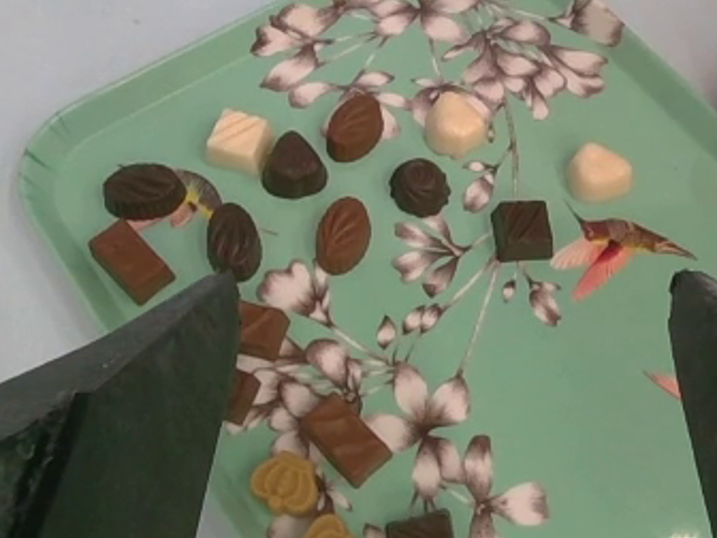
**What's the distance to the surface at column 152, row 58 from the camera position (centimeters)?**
Looks like 44.3 centimeters.

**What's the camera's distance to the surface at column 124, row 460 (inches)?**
Depth: 4.2 inches.

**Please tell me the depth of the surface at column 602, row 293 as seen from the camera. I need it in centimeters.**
38.6 centimeters from the camera.

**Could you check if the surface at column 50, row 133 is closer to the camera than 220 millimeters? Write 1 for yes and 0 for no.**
0

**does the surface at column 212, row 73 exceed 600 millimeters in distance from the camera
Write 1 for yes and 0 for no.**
0

